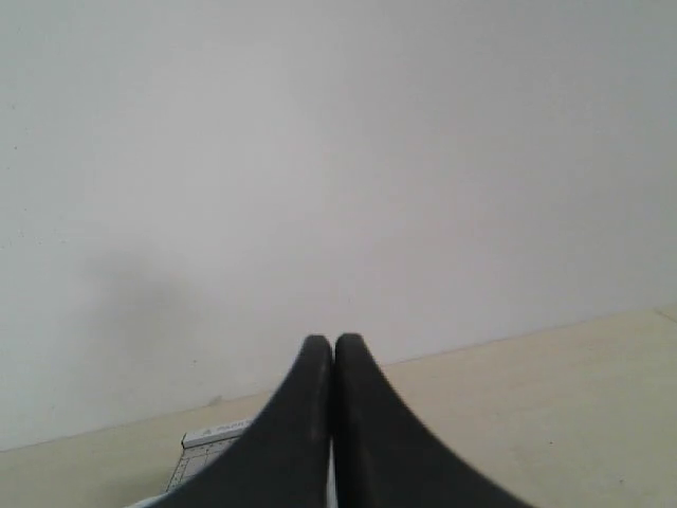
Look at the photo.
[request] Find the depth of pixel <364, 368>.
[reply] 9.9cm.
[request] Checking: how far is pixel <254, 207> from my camera right now?
[reply] 66.2cm.
[request] Could you figure out which of pixel <388, 87> and pixel <19, 367> is farther away?
[reply] Pixel <19, 367>.
[request] How far into the scene is pixel <496, 307>, counting from the camera?
[reply] 68.6cm.
[request] Pixel <178, 368> is how far from the camera?
[reply] 71.5cm.
[request] Give me the range from the camera to pixel <239, 92>.
[reply] 62.8cm.
